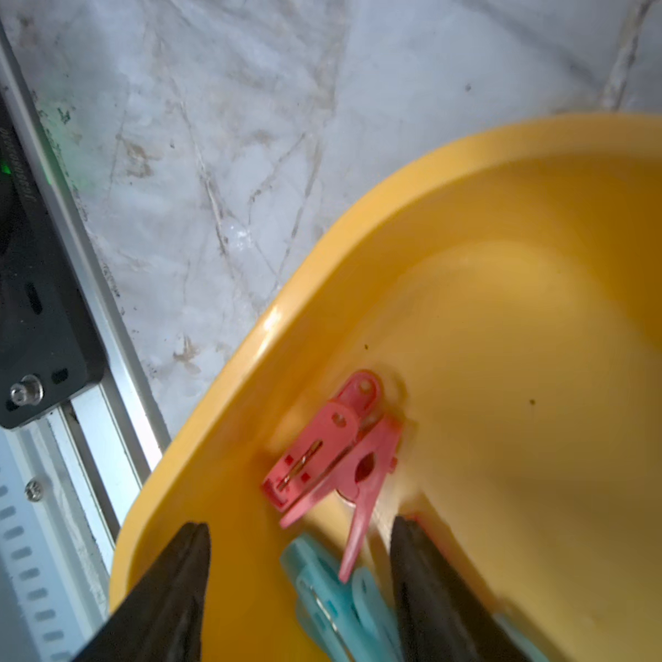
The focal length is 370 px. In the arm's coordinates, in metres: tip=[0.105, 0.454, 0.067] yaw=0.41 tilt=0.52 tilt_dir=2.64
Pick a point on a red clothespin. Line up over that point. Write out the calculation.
Red clothespin: at (329, 435)
Spot straight below the gripper: (335, 486)
Offset right in the image ≈ -0.003 m
Offset up in the image ≈ 0.016 m
Image right, in the arm's axes = (cos(yaw), sin(yaw)) = (cos(0.41), sin(0.41)) = (0.917, 0.399)
Image up, in the arm's axes = (-sin(yaw), cos(yaw)) = (-0.399, 0.917)
Move = offset right × image right + offset up × image up = -0.003 × (0.917, 0.399) + 0.016 × (-0.399, 0.917) = (-0.009, 0.013) m
Target = tip + move = (0.105, 0.454) + (-0.009, 0.013) = (0.096, 0.467) m
Distance to move = √((-0.009)² + 0.013²) = 0.016 m
Already lined up (within 0.02 m)? 0.016 < 0.02, so yes
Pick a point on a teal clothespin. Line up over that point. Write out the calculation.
Teal clothespin: at (347, 619)
Spot straight below the gripper: (335, 486)
Offset right in the image ≈ 0.005 m
Offset up in the image ≈ -0.041 m
Image right, in the arm's axes = (cos(yaw), sin(yaw)) = (cos(0.41), sin(0.41)) = (0.917, 0.399)
Image up, in the arm's axes = (-sin(yaw), cos(yaw)) = (-0.399, 0.917)
Move = offset right × image right + offset up × image up = 0.005 × (0.917, 0.399) + (-0.041) × (-0.399, 0.917) = (0.021, -0.036) m
Target = tip + move = (0.105, 0.454) + (0.021, -0.036) = (0.126, 0.418) m
Distance to move = √(0.021² + (-0.036)²) = 0.042 m
Already lined up (within 0.02 m)? 0.042 ≥ 0.02, so no
